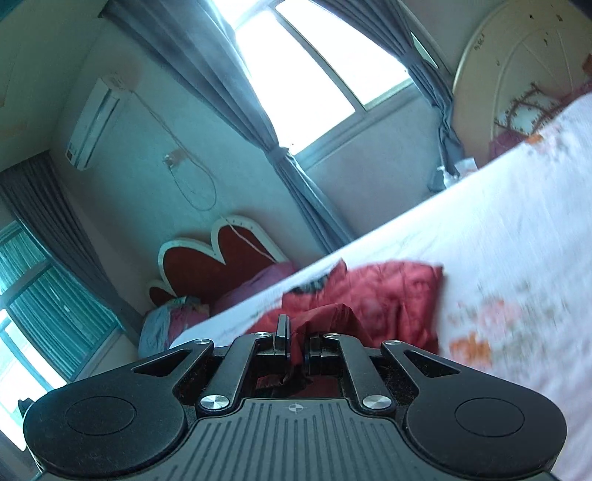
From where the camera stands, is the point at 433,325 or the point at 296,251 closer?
the point at 433,325

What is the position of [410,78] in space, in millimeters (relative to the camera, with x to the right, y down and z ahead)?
(575, -892, 1091)

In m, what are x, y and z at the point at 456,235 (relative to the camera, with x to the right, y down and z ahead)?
(0.282, -0.036, 0.426)

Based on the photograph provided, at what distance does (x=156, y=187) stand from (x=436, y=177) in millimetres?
1725

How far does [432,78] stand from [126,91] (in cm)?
178.1

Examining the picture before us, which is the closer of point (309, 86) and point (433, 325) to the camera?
point (433, 325)

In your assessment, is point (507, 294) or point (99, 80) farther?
point (99, 80)

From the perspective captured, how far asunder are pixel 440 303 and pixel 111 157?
2.21m

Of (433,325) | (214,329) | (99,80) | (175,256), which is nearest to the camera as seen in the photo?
(433,325)

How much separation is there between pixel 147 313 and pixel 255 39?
217.4 centimetres

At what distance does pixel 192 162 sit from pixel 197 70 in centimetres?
57.8

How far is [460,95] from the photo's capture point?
0.97 metres

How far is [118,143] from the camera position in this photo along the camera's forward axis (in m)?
1.57

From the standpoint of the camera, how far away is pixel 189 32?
1.00 meters

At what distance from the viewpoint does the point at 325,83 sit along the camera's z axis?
48.14 inches

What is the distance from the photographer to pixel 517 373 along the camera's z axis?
7.35 inches

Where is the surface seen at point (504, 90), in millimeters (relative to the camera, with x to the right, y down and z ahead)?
(1019, -805, 870)

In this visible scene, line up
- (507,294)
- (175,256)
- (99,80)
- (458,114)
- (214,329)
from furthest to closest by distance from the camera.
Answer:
1. (175,256)
2. (99,80)
3. (458,114)
4. (214,329)
5. (507,294)

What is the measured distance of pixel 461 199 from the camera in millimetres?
495

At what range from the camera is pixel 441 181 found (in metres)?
1.19

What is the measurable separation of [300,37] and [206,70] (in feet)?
1.69

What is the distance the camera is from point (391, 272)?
0.46 meters

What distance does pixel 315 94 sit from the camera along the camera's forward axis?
49.98 inches
